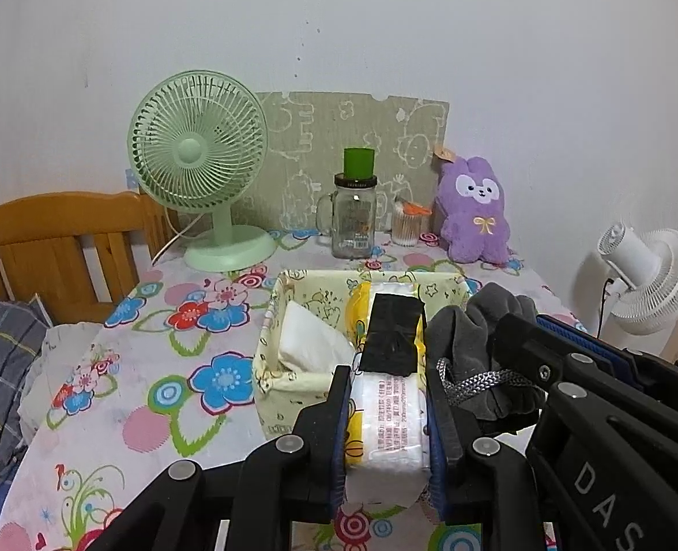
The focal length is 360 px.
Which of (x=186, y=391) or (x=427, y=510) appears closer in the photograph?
(x=427, y=510)

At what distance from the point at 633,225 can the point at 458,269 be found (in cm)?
64.2

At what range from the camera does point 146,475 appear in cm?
24.5

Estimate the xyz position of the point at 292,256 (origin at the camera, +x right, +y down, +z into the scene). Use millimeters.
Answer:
(-84, -34, 627)

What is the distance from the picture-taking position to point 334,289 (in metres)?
0.368

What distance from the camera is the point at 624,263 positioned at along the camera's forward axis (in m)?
0.603

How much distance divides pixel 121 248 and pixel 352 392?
79.8 centimetres

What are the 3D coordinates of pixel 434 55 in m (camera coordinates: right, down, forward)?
(0.172, -0.428, 0.573)

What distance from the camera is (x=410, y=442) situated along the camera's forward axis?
8.5 cm

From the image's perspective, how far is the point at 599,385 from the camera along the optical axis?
66 millimetres

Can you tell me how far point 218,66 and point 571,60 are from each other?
2.427 ft

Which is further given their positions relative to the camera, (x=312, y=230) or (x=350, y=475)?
(x=312, y=230)

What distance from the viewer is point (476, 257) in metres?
0.609

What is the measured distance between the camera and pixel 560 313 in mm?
469

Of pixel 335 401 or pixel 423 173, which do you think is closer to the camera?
pixel 335 401

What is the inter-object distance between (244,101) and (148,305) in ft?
1.049

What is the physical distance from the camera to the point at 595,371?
7.3cm
